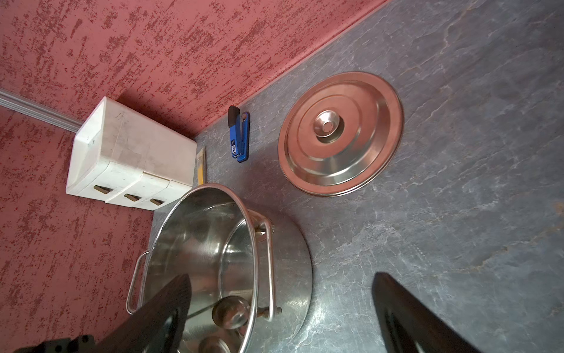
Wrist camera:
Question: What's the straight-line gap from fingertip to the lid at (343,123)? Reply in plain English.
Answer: The gap between the jaw tips and the lid at (343,123) is about 35.0 cm.

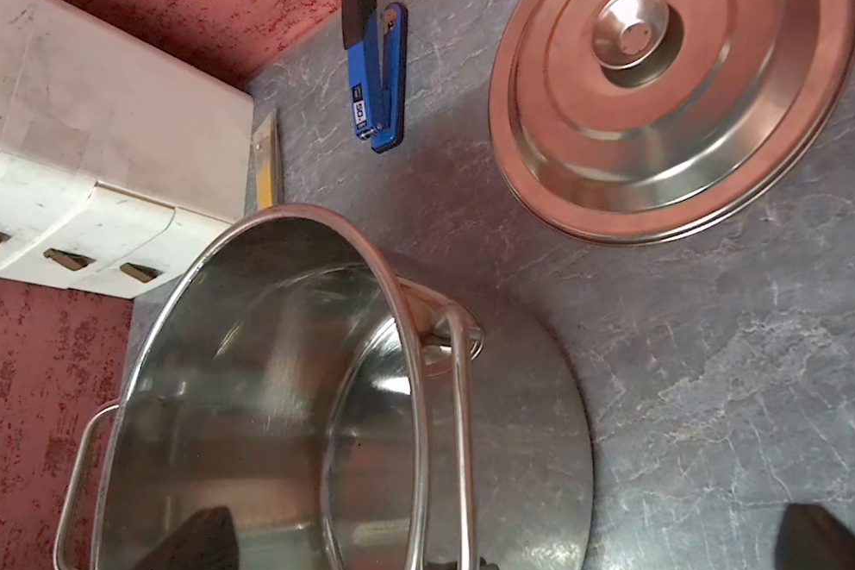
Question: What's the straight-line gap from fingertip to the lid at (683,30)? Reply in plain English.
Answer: The gap between the jaw tips and the lid at (683,30) is about 35.1 cm.

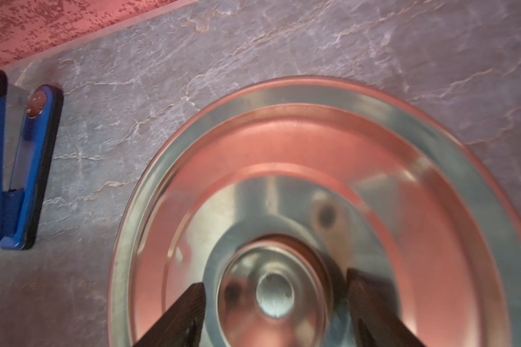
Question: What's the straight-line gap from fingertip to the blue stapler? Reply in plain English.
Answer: The gap between the jaw tips and the blue stapler is about 28.0 cm.

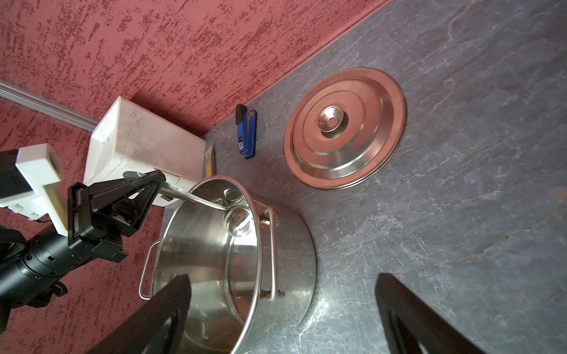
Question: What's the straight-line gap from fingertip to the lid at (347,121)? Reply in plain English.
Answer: The gap between the jaw tips and the lid at (347,121) is about 36.0 cm.

